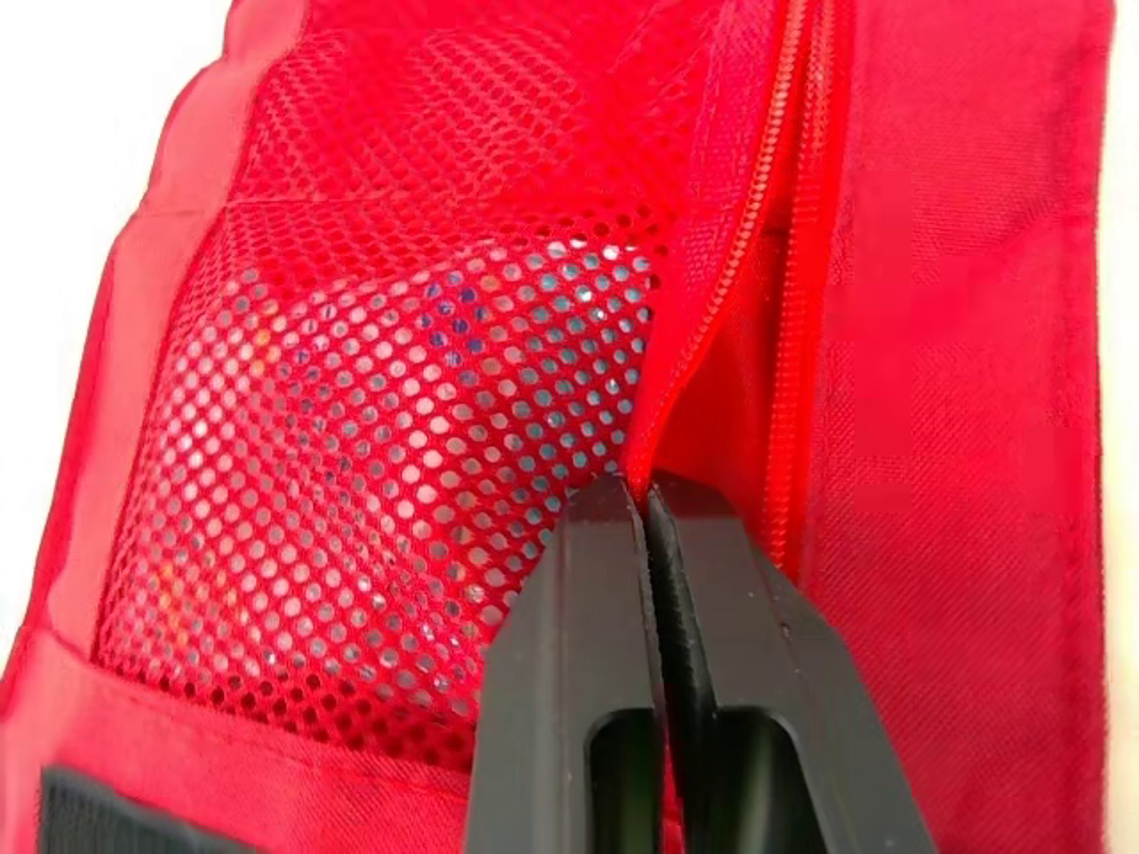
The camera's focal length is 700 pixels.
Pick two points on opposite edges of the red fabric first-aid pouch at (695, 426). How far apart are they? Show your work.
True span ≈ 18.2 cm
Edges: (70, 426), (1097, 426)
Span in the image = 1097 - 70 = 1027 px
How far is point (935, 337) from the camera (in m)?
0.101
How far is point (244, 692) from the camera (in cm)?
10.1
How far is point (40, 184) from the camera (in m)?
0.189
